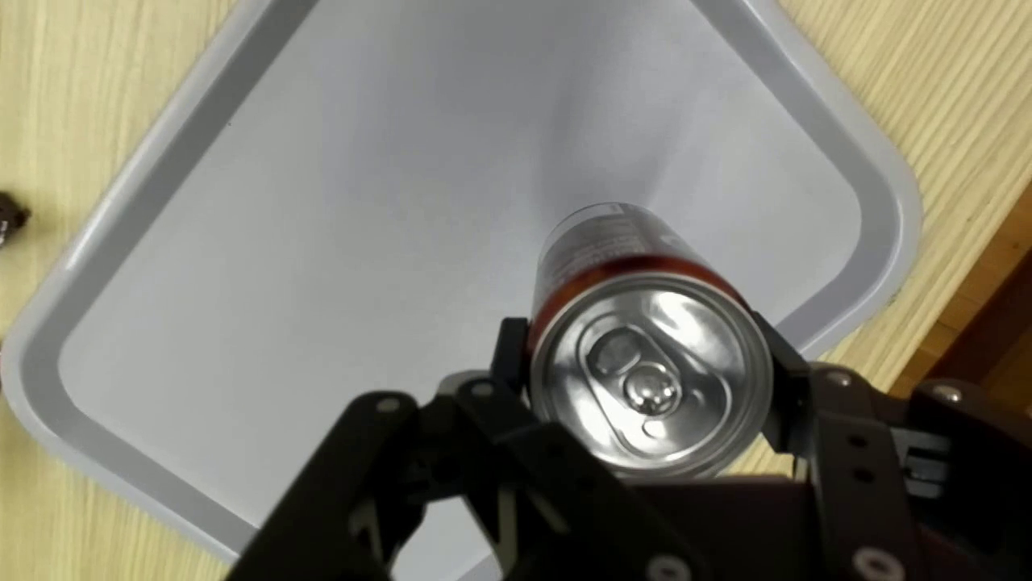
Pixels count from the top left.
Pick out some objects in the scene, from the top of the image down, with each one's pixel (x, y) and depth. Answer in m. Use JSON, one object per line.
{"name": "gray plastic tray", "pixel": [337, 202], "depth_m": 0.287}
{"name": "dark brown object", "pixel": [13, 217], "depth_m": 0.285}

